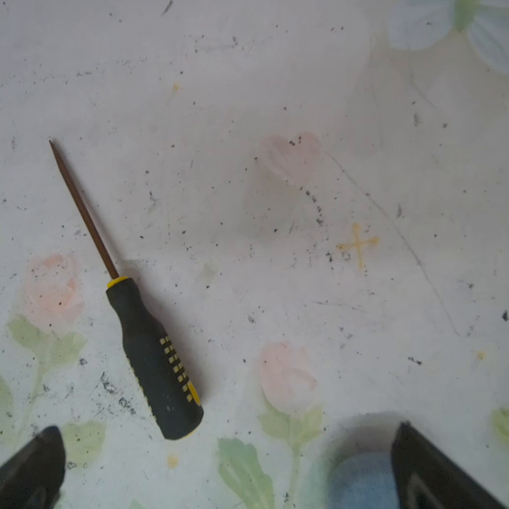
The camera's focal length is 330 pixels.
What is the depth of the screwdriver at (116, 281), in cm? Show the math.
Real size: about 19.1 cm
Edge pixels: (51, 141), (188, 433)
Size in the image = sqrt((188 - 51)^2 + (433 - 141)^2) = 323 px
Depth = focal length * real size / size in the image = 330 * 19.1 / 323 = 19.5 cm
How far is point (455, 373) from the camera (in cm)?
20.2
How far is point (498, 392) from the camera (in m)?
0.200
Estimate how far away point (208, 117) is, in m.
0.214
